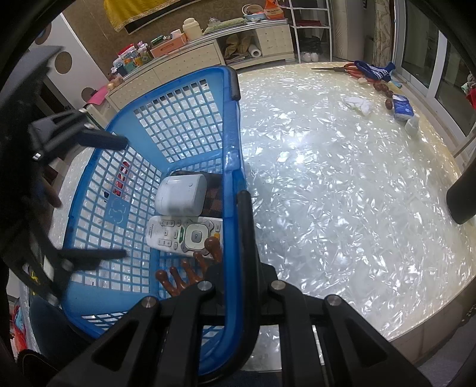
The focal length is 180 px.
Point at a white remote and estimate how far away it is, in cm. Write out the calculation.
Pixel: (182, 235)
Edge pixels: (183, 255), (185, 216)
Size in the image = √((185 − 183)² + (255 − 216)²) = 39 px
Physical size ≈ 4.4 cm
Distance = focal length × physical size ÷ size in the image = 180 × 4.4 ÷ 39 = 20.3 cm
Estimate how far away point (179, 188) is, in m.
0.200
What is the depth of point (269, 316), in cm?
6.4
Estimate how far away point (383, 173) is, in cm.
20.5
